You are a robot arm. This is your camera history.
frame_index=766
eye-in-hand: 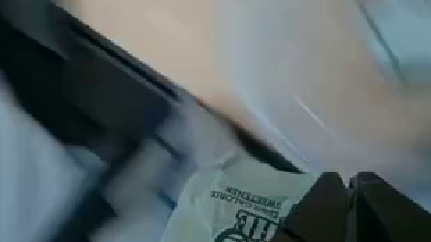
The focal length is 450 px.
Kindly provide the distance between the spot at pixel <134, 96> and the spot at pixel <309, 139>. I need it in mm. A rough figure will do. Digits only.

112

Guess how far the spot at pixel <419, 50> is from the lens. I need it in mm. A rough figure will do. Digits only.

168

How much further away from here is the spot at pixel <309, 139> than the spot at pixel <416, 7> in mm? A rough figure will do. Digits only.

93

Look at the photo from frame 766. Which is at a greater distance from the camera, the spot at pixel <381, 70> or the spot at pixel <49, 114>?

spot at pixel <49, 114>

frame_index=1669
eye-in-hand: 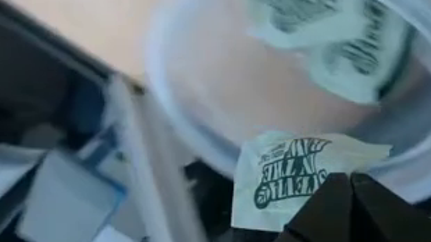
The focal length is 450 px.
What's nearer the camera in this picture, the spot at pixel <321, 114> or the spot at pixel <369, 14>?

spot at pixel <369, 14>

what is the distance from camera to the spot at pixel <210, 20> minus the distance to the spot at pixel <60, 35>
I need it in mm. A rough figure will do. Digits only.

-58

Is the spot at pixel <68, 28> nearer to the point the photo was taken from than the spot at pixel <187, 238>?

No

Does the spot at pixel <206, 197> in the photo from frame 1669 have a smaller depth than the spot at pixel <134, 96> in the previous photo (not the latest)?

Yes

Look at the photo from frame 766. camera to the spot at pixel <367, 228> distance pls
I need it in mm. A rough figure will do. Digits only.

82

